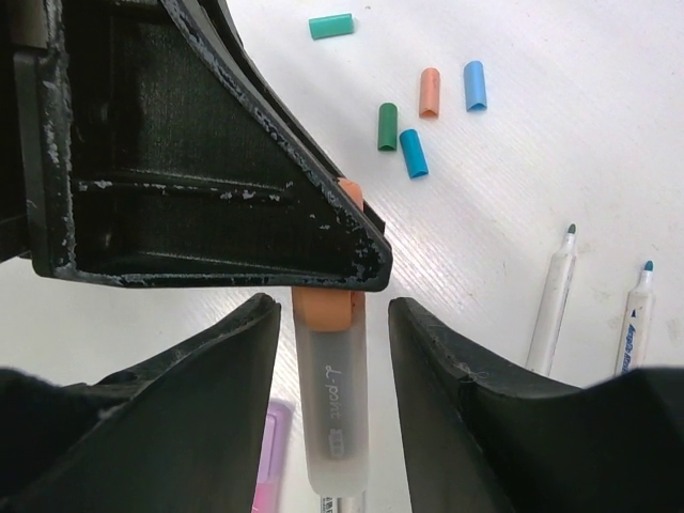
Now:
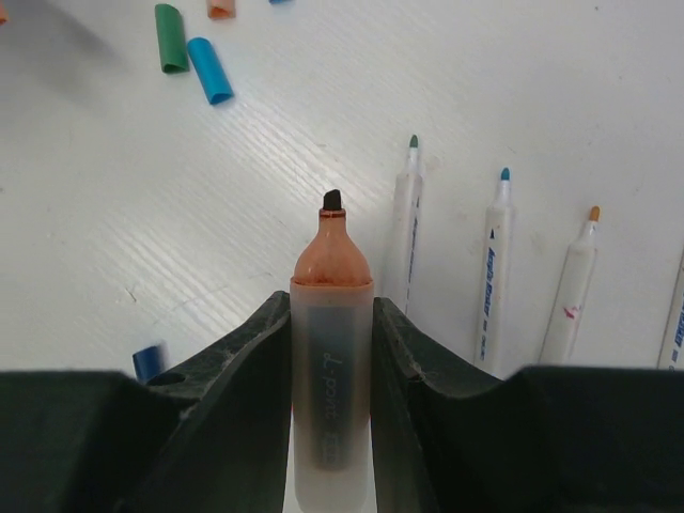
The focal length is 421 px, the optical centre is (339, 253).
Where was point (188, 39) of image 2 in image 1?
[403, 129]
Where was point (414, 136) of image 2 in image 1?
[572, 224]
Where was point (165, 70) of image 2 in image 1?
[380, 149]
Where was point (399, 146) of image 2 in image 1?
[557, 231]
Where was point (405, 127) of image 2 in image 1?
[564, 217]
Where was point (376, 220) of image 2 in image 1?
[531, 287]
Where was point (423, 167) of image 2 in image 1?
[576, 250]
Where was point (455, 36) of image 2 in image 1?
[614, 153]
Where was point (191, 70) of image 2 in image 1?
[399, 151]
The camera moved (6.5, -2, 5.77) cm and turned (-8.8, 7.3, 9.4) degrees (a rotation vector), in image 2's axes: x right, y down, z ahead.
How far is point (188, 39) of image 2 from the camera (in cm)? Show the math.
In image 1: (403, 129)
Lens distortion: small
Corrected for the turn = (403, 129) rotated by (8.8, -7.3, -9.4) degrees = (324, 51)
Parallax in x = 324 - 188 = 136 px
Pixels from centre = 324 - 339 = -15 px
Depth = (focal length · move right - pixels from centre · move ahead) / parallax = (421 · 6.5 - (-15) · 5.77) / 136 = (2736.5 - (-86.55)) / 136 = 2823.05 / 136 = 20.8 cm
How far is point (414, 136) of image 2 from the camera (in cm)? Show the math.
In image 1: (572, 224)
Lens distortion: small
Corrected for the turn = (572, 224) rotated by (8.8, -7.3, -9.4) degrees = (499, 129)
Parallax in x = 499 - 414 = 85 px
Pixels from centre = 499 - 339 = 160 px
Depth = (focal length · move right - pixels from centre · move ahead) / parallax = (421 · 6.5 - 160 · 5.77) / 85 = (2736.5 - 923.2) / 85 = 1813.3 / 85 = 21.3 cm
